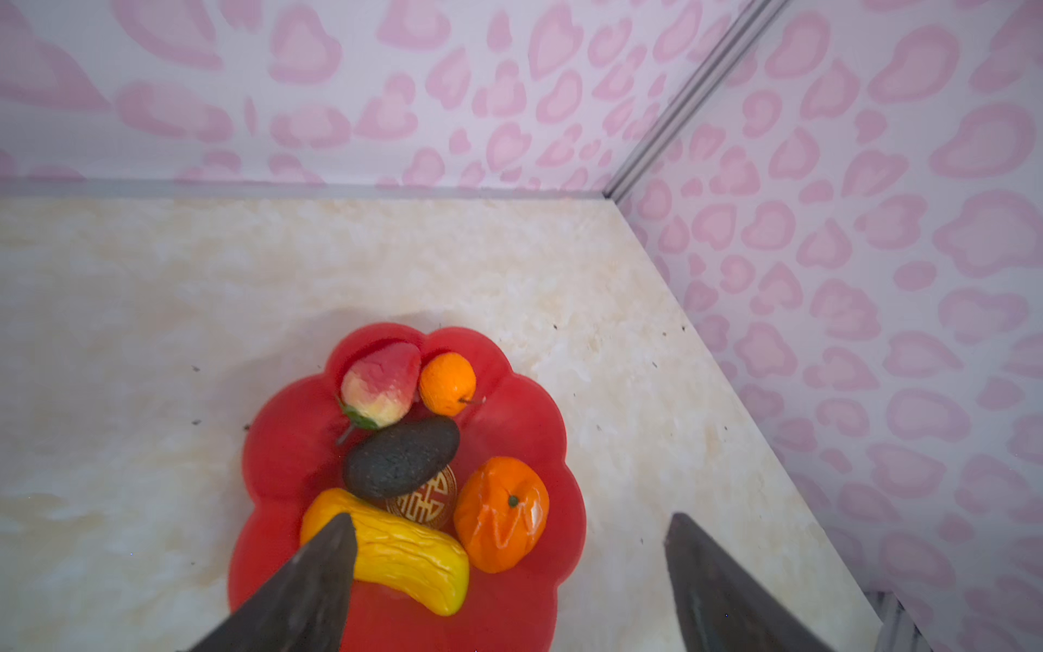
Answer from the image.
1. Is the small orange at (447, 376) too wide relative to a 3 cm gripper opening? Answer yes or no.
yes
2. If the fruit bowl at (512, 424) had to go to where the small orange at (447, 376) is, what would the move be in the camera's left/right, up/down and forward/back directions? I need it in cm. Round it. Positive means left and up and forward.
[6, 5, -4]
